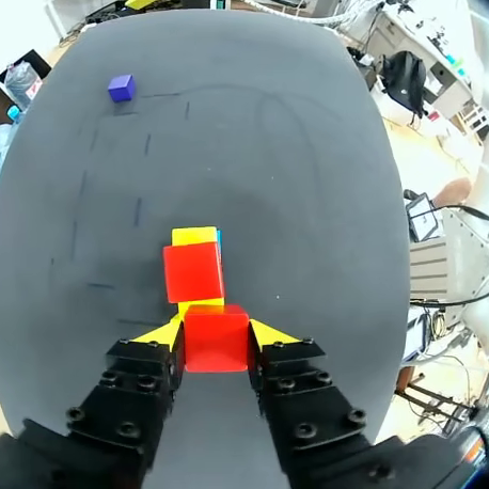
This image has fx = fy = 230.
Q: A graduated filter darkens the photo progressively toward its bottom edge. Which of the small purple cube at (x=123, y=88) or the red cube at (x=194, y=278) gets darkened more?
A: The red cube.
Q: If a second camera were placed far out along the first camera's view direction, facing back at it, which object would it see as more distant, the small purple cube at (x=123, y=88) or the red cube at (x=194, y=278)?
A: The red cube.
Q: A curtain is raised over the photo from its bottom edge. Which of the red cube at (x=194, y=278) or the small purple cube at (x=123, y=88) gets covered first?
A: The red cube.
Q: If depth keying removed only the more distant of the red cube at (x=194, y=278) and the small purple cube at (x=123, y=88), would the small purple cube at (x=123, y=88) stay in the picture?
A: No.
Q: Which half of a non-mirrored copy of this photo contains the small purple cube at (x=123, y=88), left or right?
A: Left.
